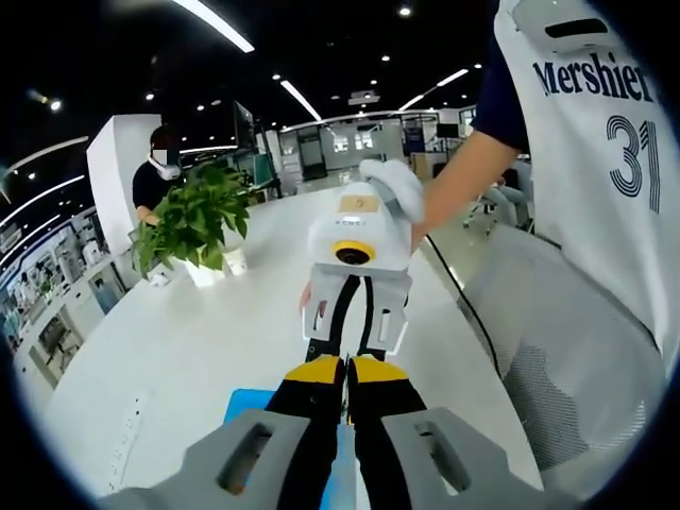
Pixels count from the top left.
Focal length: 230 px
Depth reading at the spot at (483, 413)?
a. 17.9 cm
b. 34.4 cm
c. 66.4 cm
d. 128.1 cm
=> a. 17.9 cm
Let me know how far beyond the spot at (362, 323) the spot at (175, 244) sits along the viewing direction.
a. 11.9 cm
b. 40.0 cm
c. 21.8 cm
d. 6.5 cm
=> d. 6.5 cm
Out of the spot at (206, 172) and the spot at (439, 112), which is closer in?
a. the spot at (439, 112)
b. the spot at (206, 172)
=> b. the spot at (206, 172)
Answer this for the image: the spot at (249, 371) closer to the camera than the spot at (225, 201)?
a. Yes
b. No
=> a. Yes
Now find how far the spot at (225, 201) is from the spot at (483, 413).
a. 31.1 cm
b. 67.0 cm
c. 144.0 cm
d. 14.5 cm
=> b. 67.0 cm
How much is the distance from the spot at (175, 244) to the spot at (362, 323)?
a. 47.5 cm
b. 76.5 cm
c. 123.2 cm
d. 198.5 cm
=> a. 47.5 cm
